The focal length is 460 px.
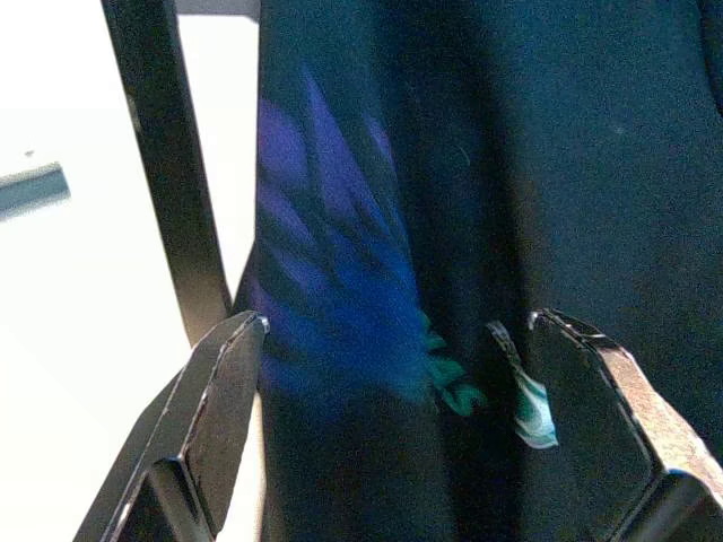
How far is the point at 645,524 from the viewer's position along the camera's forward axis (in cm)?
7.2

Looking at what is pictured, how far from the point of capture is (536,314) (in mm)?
116

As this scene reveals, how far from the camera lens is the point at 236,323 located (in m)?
0.095

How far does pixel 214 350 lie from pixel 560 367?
7.1cm

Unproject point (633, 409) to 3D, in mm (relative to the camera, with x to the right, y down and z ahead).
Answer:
(43, 22, 73)

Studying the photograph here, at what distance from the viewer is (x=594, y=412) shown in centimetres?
8.2

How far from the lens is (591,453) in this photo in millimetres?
83

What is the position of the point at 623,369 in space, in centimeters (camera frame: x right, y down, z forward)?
(4.5, 1.7, 7.9)

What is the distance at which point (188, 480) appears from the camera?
0.236 ft

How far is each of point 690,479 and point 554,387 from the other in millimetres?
38

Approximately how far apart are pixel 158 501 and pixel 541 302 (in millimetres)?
98

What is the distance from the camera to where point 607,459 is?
0.078m

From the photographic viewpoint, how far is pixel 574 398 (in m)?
0.090

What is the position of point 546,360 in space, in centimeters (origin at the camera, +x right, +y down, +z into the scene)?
(4.2, 2.1, 10.7)

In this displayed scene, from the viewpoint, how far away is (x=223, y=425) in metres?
0.082

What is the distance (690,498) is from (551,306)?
61 mm

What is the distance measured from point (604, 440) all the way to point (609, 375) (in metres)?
0.011

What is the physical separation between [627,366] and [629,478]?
1.8 centimetres
